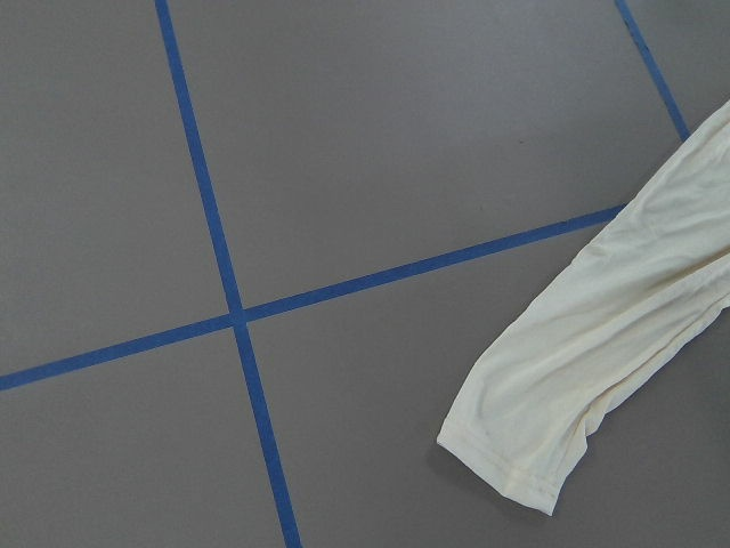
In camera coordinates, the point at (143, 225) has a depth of 15.7 in.
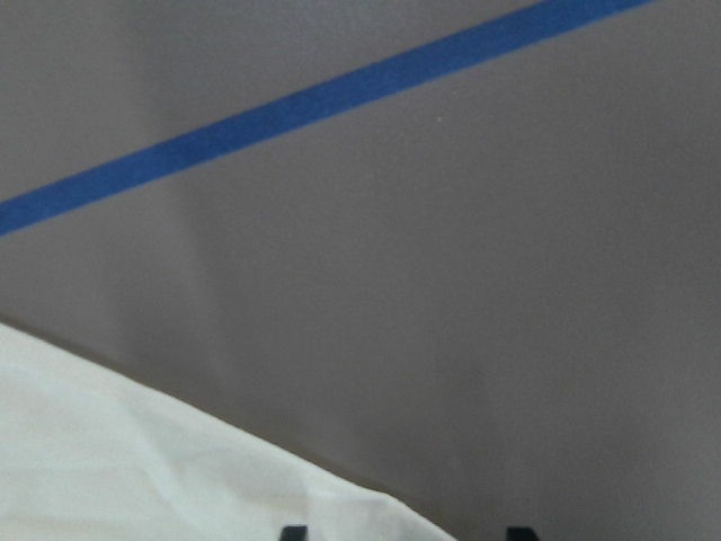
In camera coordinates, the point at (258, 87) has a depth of 6.1 in.
